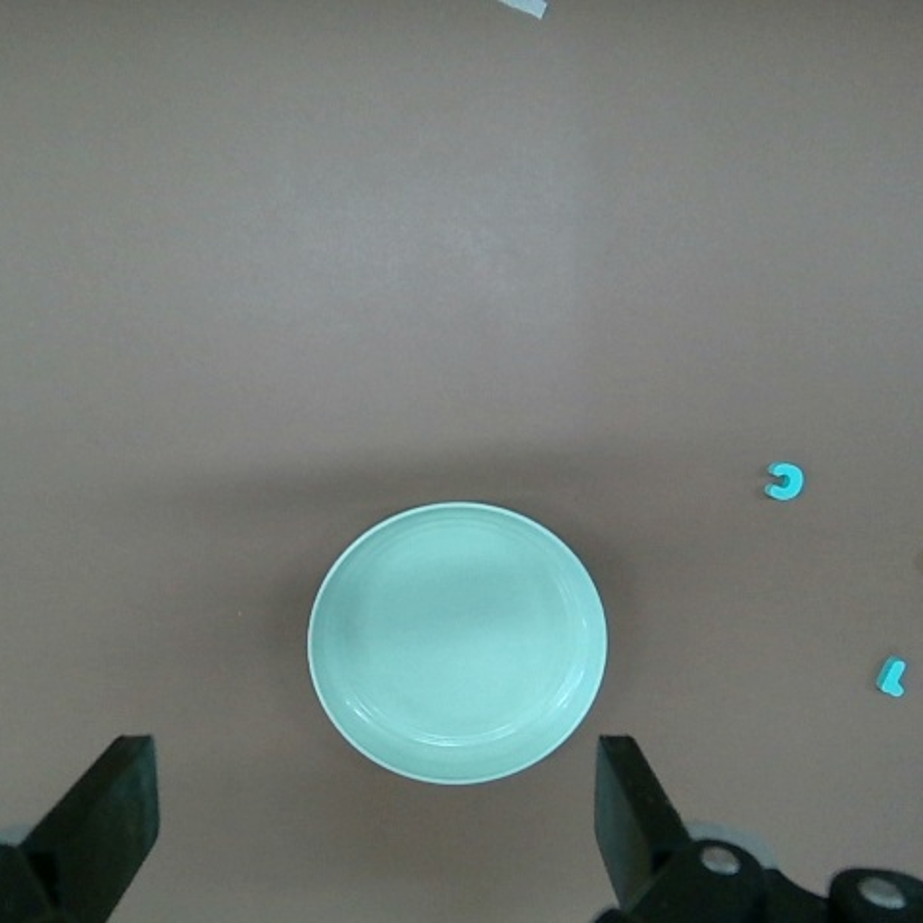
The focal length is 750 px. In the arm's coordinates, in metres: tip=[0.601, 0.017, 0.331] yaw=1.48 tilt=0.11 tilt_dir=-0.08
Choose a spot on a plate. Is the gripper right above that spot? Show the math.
Plate: at (460, 625)
Where the gripper would land: (408, 466)
Gap right in the image ≈ 0.033 m
Gap up in the image ≈ -0.111 m
Image right, in the arm's axes = (cos(yaw), sin(yaw)) = (cos(1.48), sin(1.48)) = (0.091, 0.996)
Image up, in the arm's axes = (-sin(yaw), cos(yaw)) = (-0.996, 0.091)
Move = gap right * image right + gap up * image up = 0.033 * (0.091, 0.996) + (-0.111) * (-0.996, 0.091) = (0.114, 0.023) m
Target = tip + move = (0.601, 0.017) + (0.114, 0.023) = (0.715, 0.040) m
Length of the move = sqrt(0.114^2 + 0.023^2) = 0.116 m
Lined up (within 0.02 m)? 0.116 >= 0.02, so no
